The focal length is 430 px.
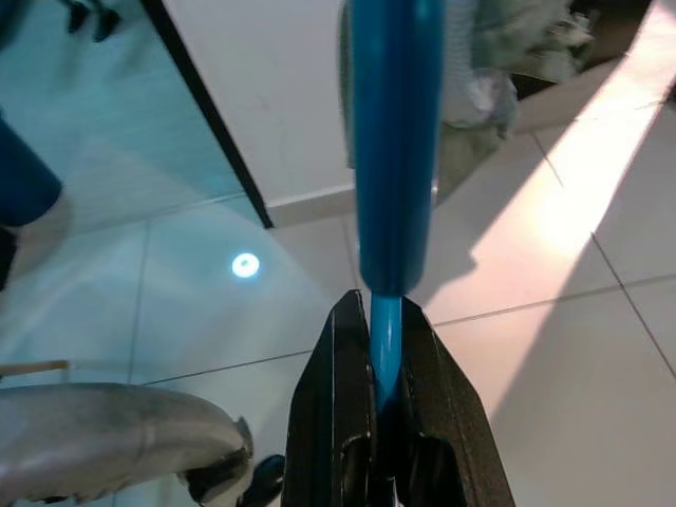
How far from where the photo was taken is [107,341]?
39.66 inches

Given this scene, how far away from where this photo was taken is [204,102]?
759mm

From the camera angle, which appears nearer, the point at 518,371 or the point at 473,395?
the point at 473,395

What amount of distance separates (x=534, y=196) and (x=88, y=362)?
43.90 inches

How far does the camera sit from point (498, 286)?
0.935 meters

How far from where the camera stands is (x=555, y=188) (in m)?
1.028

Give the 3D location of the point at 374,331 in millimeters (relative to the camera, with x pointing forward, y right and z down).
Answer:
(75, 6, 15)

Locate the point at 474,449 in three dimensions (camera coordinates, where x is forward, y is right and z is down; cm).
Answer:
(6.7, 2.1, 3.1)

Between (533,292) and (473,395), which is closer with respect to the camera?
(473,395)

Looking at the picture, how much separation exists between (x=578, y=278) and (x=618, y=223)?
6.48 inches

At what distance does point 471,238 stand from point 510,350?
279 mm

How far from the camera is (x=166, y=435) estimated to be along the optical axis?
1.229 ft

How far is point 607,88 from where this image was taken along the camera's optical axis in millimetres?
1141

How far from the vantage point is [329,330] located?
105 millimetres

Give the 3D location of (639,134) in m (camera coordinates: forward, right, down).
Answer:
(1.037, 0.729, -0.274)

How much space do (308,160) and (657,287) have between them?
75.0 centimetres

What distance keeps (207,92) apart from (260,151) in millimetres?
163

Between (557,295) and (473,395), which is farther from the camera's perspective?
(557,295)

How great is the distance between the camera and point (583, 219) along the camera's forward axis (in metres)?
0.967

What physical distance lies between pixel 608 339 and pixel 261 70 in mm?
828

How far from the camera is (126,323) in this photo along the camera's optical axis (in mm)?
1033
